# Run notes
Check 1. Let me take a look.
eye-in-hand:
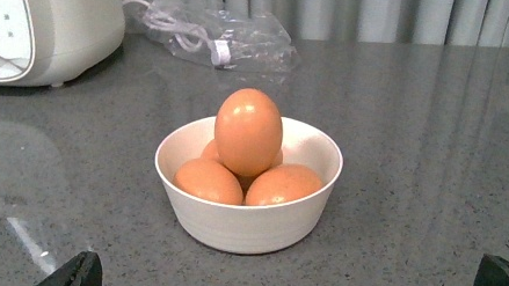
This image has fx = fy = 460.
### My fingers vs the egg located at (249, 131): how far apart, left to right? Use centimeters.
0.5 to the left

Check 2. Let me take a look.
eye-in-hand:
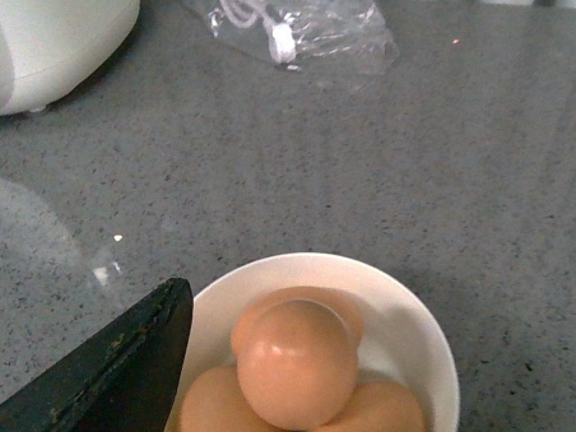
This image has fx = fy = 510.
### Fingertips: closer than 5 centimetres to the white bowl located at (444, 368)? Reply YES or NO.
NO.

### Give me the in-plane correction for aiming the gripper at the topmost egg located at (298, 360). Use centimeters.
2.4 to the left and 6.2 down

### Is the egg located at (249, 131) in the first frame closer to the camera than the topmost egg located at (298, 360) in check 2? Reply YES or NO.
NO.

